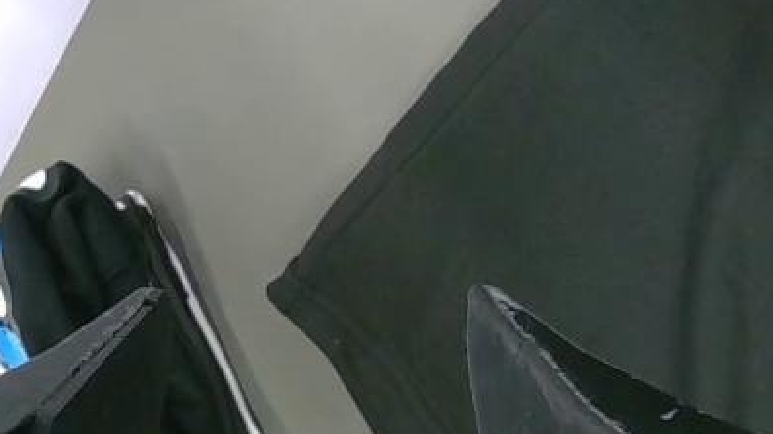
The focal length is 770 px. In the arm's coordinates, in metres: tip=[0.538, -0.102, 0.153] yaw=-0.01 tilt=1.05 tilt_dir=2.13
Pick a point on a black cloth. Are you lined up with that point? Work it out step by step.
Black cloth: pixel (672, 143)
Where the gripper would land if lowered straight down: (588, 253)
Error right in the image ~ 0.025 m
Error up in the image ~ 0.033 m
Image right, in the arm's axes = (cos(yaw), sin(yaw)) = (cos(-0.01), sin(-0.01)) = (1.000, -0.010)
Image up, in the arm's axes = (-sin(yaw), cos(yaw)) = (0.010, 1.000)
Move = error right * image right + error up * image up = 0.025 * (1.000, -0.010) + 0.033 * (0.010, 1.000) = (0.025, 0.033) m
Target = tip + move = (0.538, -0.102) + (0.025, 0.033) = (0.563, -0.069) m
Length of the move = sqrt(0.025**2 + 0.033**2) = 0.041 m
Lined up (within 0.02 m)? 0.041 >= 0.02, so no
